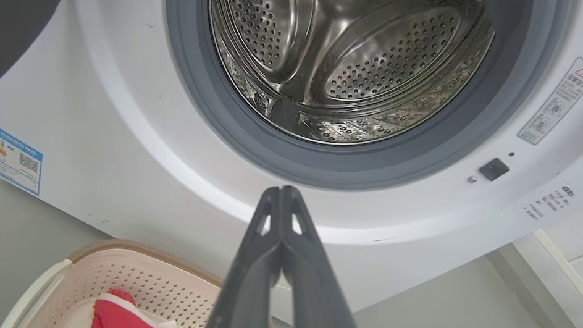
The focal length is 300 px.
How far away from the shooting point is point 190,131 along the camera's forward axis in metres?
0.363

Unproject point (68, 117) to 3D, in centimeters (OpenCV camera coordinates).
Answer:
(-26.0, -5.4, 35.1)

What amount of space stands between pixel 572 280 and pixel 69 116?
2.165 metres

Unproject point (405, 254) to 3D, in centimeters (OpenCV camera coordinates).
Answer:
(15.1, 12.1, 40.3)

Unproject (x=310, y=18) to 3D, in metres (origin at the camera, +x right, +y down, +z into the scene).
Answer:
(0.038, -0.289, 0.620)

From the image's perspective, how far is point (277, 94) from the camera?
0.712m

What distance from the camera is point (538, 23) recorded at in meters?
0.244

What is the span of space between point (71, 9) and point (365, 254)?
0.426 meters

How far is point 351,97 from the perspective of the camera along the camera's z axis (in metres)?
0.715

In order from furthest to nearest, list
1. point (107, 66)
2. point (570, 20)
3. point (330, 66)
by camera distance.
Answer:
point (330, 66) → point (107, 66) → point (570, 20)

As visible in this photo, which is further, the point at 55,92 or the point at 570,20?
the point at 55,92

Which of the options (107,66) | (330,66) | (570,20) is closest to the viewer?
(570,20)

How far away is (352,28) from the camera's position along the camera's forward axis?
0.622m

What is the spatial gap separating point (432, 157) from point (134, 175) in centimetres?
36.1

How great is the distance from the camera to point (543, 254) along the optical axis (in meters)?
1.603

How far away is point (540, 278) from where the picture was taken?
1622mm

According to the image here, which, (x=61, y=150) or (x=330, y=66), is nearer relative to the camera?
(x=61, y=150)

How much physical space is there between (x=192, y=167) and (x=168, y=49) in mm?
146

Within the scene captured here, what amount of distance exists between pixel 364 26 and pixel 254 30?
0.746 ft

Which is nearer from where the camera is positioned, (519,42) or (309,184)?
(519,42)

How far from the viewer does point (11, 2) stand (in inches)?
7.95

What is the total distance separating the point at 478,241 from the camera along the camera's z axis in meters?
0.371

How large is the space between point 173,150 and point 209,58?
12.2 centimetres
